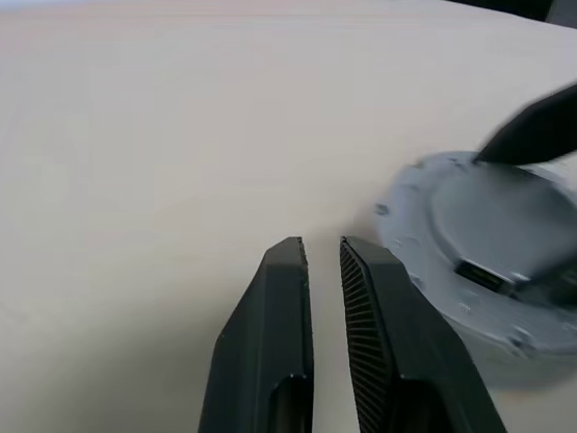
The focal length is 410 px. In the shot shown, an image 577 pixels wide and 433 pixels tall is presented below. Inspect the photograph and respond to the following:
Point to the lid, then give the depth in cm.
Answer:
[495,225], 14.3 cm

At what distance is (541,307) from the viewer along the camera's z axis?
0.405 ft

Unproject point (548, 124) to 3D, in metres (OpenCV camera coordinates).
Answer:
(0.102, -0.036, 0.160)

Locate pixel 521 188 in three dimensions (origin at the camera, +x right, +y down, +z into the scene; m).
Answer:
(0.092, -0.011, 0.162)

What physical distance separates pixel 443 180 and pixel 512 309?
61 millimetres

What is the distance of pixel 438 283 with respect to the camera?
12.8cm

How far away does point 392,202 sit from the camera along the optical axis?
0.518ft

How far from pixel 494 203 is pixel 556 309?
4.5cm

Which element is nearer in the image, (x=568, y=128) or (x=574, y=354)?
(x=574, y=354)

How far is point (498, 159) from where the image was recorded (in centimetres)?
17.3

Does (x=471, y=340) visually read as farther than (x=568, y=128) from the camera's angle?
No

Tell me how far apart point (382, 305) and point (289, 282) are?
1.6cm

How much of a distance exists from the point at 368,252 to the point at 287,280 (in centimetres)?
2.0

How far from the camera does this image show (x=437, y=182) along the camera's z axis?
6.54 inches

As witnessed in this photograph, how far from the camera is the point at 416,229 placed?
146mm

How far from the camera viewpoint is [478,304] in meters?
0.123

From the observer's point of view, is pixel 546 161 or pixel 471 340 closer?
pixel 471 340

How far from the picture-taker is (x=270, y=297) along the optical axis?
7.0 centimetres
